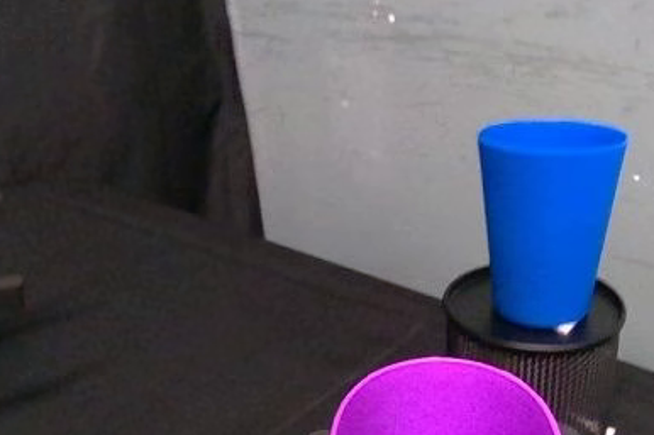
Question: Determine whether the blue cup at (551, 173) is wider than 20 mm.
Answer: yep

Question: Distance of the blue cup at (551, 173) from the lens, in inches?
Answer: 10 in

